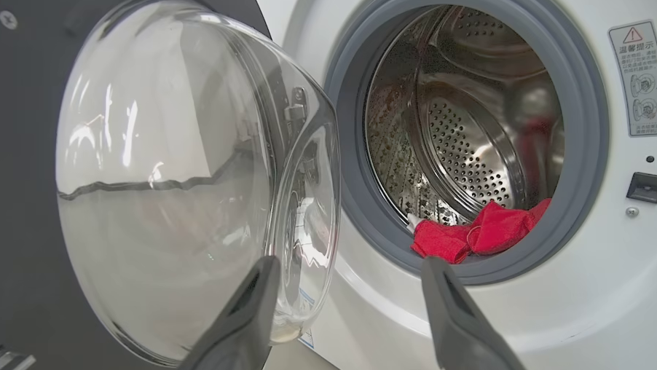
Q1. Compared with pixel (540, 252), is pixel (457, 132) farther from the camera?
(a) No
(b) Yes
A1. b

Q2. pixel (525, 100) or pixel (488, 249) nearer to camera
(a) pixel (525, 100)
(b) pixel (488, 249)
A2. b

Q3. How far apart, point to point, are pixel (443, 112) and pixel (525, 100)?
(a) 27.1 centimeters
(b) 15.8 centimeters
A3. b

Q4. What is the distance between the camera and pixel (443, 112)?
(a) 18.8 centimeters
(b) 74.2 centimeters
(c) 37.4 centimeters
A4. b

